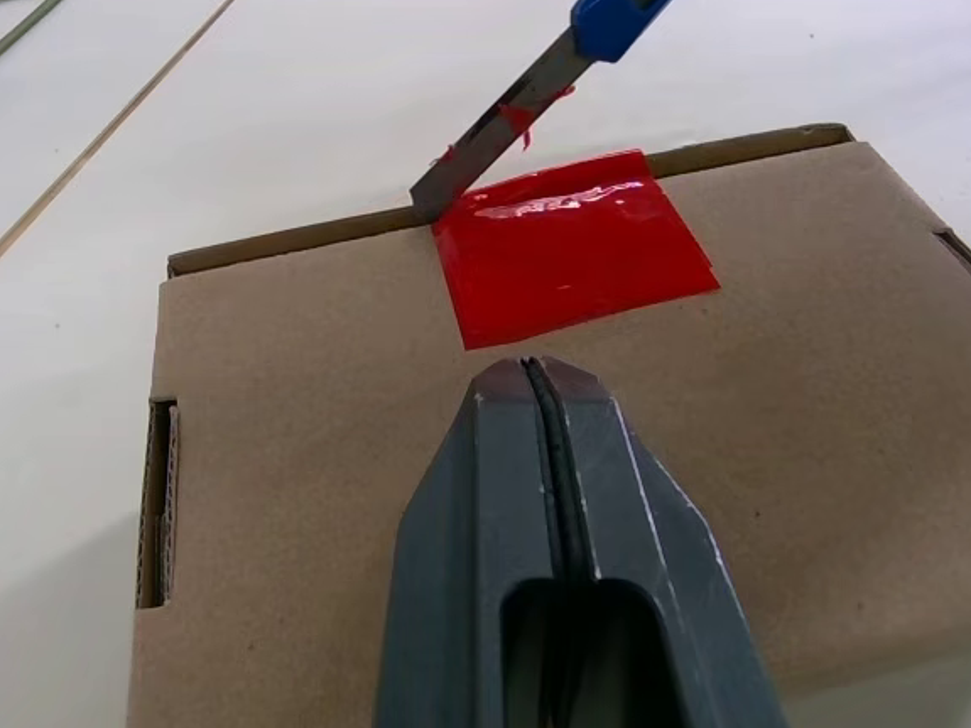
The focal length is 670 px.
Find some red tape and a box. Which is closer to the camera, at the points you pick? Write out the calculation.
Red tape: at (549, 250), depth ≈ 12.5 cm
Box: at (826, 399), depth ≈ 10.4 cm
Compare the depths: 10.4 < 12.5
Answer: box
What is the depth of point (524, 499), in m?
0.064
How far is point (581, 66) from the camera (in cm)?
12.8
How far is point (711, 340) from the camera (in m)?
0.113
